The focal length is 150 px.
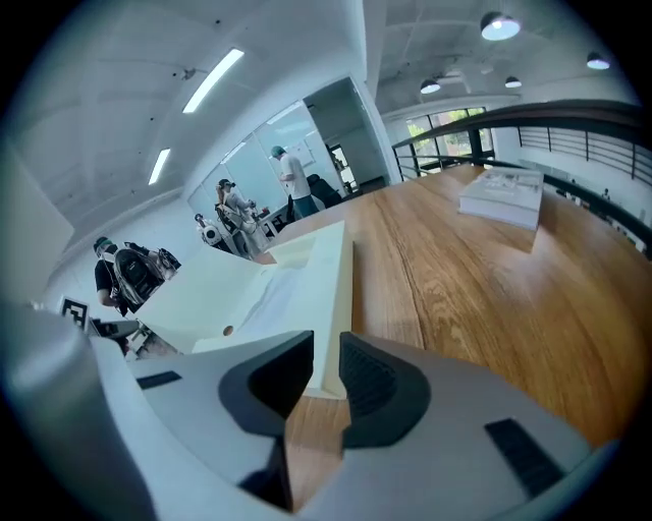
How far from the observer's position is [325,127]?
13.360ft

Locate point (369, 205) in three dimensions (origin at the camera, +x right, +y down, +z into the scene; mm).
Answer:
(162, -191, 543)

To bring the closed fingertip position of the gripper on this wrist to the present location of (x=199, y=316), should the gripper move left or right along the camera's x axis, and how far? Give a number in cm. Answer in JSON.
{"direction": "left", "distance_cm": 30.2}

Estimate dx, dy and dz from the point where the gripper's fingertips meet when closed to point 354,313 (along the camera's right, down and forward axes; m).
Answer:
(0.046, 0.028, 0.099)

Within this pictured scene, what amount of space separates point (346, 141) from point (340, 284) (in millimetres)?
6026

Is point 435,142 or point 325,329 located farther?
point 435,142

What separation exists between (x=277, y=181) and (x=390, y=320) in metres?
3.22

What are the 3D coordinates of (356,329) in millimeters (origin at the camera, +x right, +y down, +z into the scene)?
(39, 95, 184)

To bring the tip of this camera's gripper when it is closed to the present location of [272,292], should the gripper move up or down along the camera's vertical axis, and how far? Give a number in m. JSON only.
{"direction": "down", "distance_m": 0.030}

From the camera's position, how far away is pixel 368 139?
4.42 m

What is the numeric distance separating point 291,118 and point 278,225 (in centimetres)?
196.6

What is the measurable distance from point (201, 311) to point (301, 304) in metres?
0.31

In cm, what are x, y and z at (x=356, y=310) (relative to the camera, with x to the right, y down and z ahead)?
(4.3, 7.8, 20.8)

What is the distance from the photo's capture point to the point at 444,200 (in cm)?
33.1

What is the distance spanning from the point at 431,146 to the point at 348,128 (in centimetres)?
291.5

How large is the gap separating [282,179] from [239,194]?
1758mm

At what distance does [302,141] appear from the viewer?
2.32m

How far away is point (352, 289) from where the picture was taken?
24.6 centimetres

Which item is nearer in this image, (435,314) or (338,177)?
(435,314)

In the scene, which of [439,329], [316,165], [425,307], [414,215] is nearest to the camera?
[439,329]

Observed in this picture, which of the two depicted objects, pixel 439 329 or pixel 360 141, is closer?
pixel 439 329

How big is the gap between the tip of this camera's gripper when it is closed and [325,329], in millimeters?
40

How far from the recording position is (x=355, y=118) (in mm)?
3823

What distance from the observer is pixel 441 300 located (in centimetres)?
15.6

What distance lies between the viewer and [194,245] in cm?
371.6

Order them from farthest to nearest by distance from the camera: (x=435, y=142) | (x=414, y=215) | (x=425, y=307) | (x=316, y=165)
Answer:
(x=435, y=142) → (x=316, y=165) → (x=414, y=215) → (x=425, y=307)

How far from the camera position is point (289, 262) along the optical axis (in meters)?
0.41
